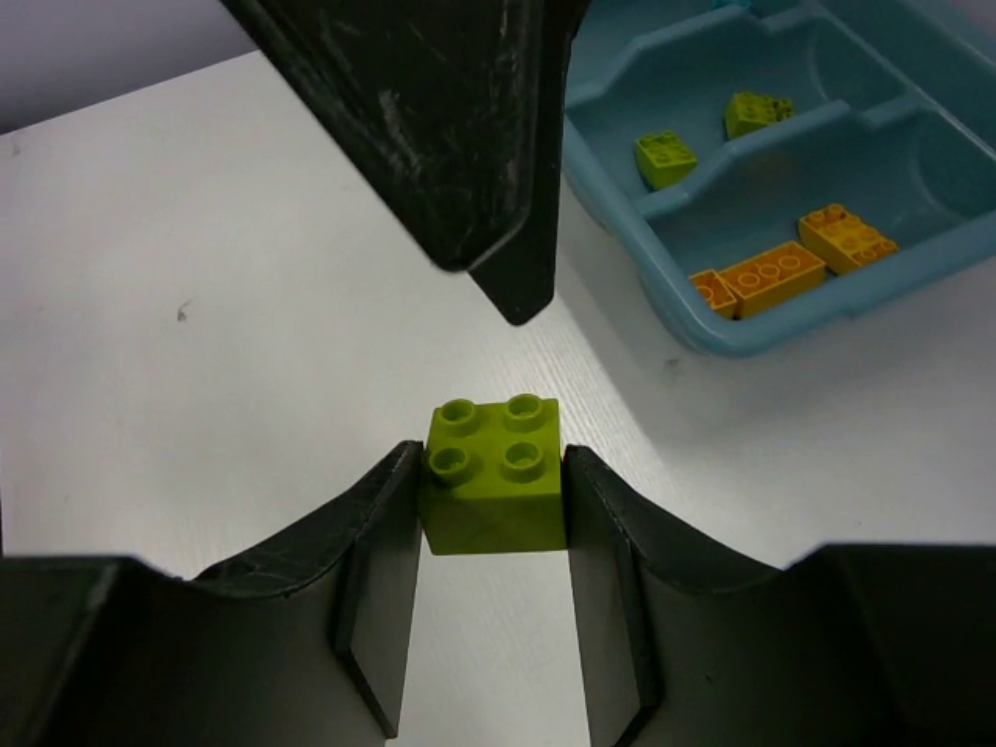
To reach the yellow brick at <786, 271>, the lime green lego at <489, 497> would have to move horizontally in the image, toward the right.
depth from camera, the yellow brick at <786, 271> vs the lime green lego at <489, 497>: farther
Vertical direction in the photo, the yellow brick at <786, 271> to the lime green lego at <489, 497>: down.
